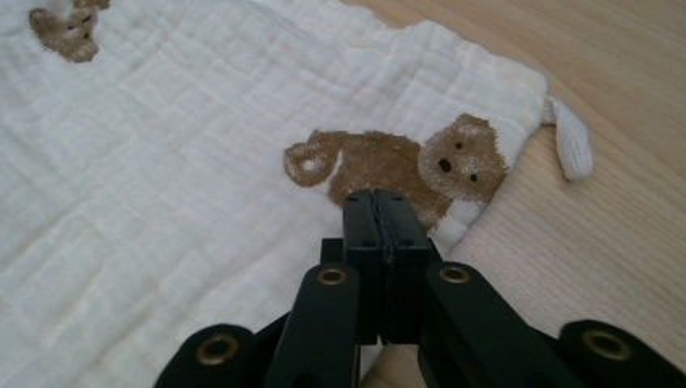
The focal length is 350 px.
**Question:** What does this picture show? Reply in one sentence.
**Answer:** A white cloth printed with brown animals lies on a light wood-grain surface, with a black gripper in front of it.

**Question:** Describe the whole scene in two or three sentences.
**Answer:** A soft, crinkled white cloth with brown animal prints is spread over a pale wood-grain surface. A small white fabric loop sticks out from one of its corners. The black jaws of a gripper, fitted with brass-coloured pivots, reach in from the bottom of the view and appear closed.

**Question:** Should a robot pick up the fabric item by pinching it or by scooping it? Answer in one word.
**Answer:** Pinching

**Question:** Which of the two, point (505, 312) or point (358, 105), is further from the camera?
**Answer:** point (358, 105)

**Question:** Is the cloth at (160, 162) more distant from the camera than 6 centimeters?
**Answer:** yes

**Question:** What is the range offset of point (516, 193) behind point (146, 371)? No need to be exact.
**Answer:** 2 centimeters

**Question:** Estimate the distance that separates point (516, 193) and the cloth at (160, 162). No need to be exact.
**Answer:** 13 centimeters

